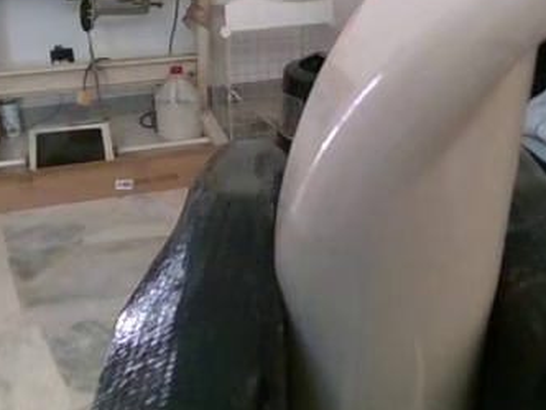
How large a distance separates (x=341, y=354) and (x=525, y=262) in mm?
20

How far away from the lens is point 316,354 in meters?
0.07

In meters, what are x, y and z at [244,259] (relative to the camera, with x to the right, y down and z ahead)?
(-0.003, 0.005, 0.064)

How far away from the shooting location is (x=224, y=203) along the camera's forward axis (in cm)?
7.0

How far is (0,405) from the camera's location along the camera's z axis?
46.30 inches

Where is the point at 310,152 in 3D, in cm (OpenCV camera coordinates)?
(0.3, -0.5, 5.8)

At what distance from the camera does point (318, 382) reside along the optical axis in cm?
6.6

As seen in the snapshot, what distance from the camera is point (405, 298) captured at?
0.06 meters

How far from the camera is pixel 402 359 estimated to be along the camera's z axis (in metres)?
0.07

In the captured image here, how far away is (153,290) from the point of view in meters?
0.06

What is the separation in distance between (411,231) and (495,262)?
1.1 cm

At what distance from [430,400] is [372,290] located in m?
0.01

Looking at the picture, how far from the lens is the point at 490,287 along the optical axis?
0.07 metres

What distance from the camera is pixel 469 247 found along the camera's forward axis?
6.1cm

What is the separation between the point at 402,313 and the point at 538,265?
0.01 m

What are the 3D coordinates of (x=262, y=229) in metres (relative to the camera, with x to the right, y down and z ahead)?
(-0.001, 0.002, 0.067)
